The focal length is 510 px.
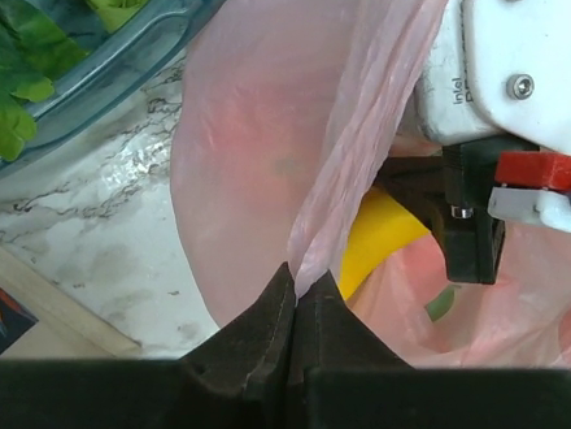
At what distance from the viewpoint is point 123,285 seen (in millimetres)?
306

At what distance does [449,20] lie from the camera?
0.105 m

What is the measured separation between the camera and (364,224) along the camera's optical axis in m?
0.277

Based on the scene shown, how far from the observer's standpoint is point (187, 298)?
0.309 m

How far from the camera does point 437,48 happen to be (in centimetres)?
10.7

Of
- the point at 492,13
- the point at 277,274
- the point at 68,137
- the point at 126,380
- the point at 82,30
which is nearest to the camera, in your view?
the point at 126,380

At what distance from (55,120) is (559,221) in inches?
7.47

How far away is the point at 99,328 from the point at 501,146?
0.858 feet

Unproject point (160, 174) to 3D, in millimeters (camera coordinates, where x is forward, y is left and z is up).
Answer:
(296, 71, 22)

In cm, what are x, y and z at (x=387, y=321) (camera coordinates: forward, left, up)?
(29.0, -5.9, -6.2)

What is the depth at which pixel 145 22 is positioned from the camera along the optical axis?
0.202m

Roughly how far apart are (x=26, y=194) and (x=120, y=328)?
0.092m

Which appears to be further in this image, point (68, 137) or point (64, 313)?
point (64, 313)

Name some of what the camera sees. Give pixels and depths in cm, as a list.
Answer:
- banana (379, 235): 27.7 cm

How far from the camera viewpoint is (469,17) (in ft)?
0.336

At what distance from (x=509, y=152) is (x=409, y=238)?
0.570 ft

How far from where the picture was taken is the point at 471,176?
114 mm

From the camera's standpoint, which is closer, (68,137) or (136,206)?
(68,137)
